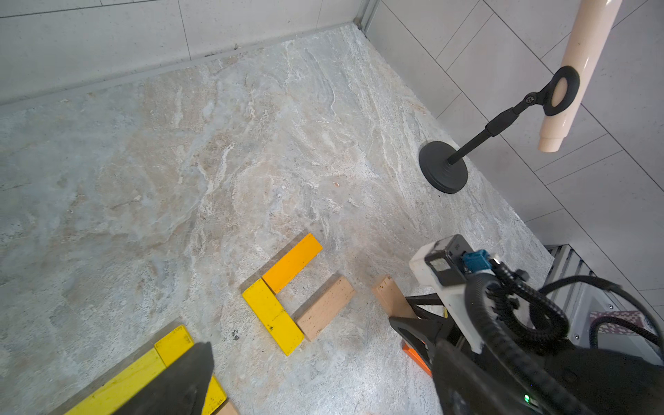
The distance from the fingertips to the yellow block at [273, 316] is 20.8 cm.
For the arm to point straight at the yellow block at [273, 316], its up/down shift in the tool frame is 14.1 cm down.
